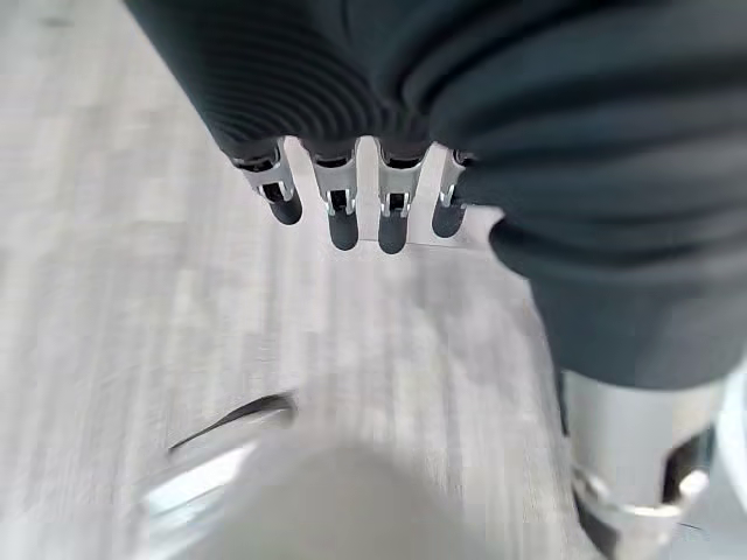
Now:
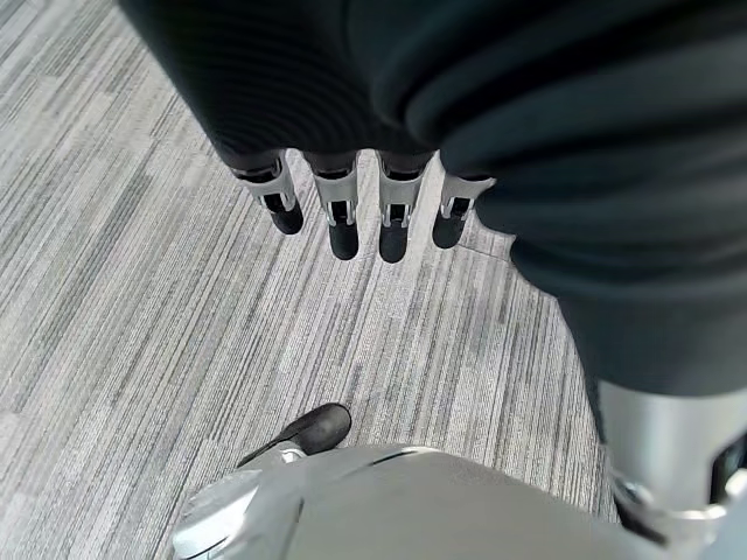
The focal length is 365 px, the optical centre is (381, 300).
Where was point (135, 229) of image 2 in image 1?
out of view
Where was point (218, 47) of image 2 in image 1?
on the gripper
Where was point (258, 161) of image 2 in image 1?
on the gripper
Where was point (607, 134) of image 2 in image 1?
on the gripper
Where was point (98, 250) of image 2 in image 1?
out of view
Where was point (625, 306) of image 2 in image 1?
on the gripper
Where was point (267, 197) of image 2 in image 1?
on the gripper
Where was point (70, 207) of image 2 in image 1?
out of view
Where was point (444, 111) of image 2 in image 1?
on the gripper
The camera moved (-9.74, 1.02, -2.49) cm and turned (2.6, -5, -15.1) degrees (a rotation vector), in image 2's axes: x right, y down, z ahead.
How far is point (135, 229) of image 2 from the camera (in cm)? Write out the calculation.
Match in image 1: out of view, so can't triangulate
Estimated depth ≈ 59.9 cm
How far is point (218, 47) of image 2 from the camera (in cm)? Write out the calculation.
Match in image 1: it moves with the camera, so can't triangulate
Estimated depth ≈ 6.0 cm
